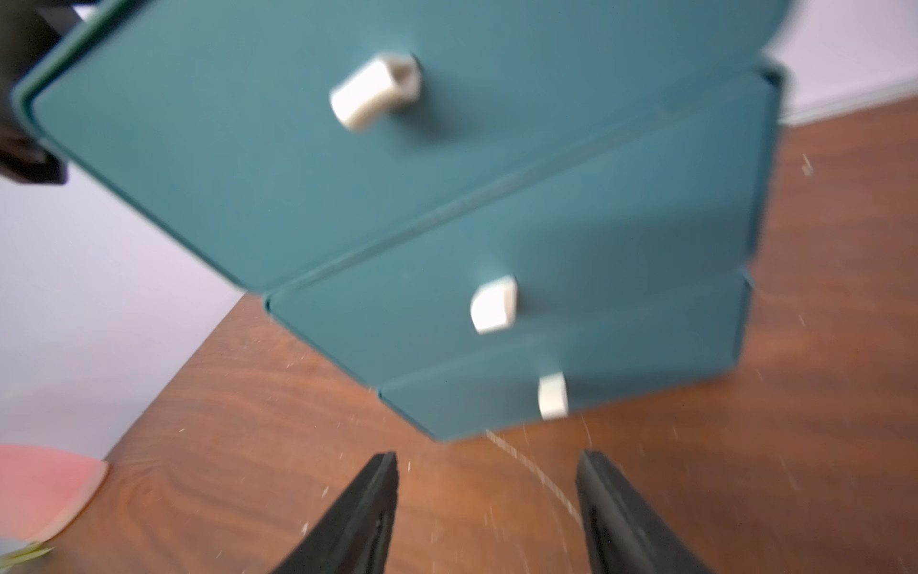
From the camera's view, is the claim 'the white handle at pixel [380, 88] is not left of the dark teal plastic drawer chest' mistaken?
Yes.

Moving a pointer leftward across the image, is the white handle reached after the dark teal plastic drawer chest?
Yes.

